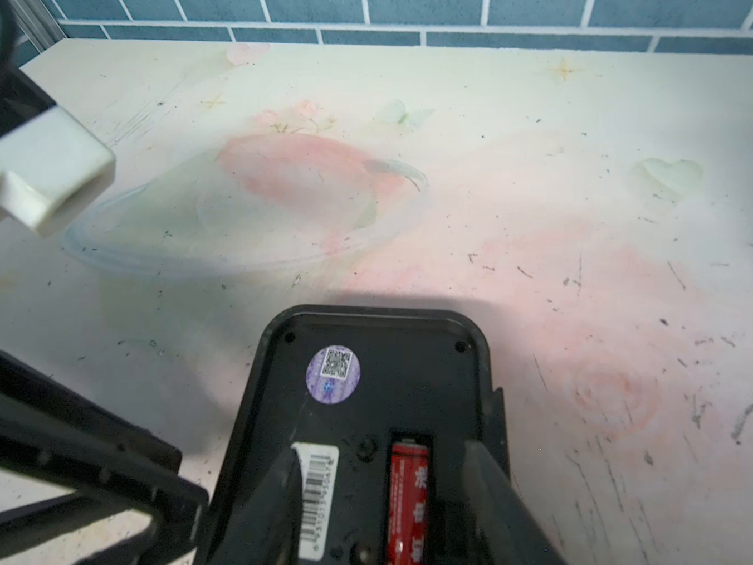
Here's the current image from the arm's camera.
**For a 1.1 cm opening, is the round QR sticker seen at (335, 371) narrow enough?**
No.

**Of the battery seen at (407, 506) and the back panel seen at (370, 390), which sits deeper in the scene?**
Of the battery seen at (407, 506) and the back panel seen at (370, 390), the one with the larger depth is the back panel.

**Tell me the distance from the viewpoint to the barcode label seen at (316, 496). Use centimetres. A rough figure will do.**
The barcode label seen at (316, 496) appears at a camera distance of 13 cm.

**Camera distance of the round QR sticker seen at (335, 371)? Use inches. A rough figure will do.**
Along the camera's viewing axis, the round QR sticker seen at (335, 371) is 6 in out.

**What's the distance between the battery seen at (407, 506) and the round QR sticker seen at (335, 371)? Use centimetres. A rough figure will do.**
The estimated distance from the round QR sticker seen at (335, 371) to the battery seen at (407, 506) is 5 cm.

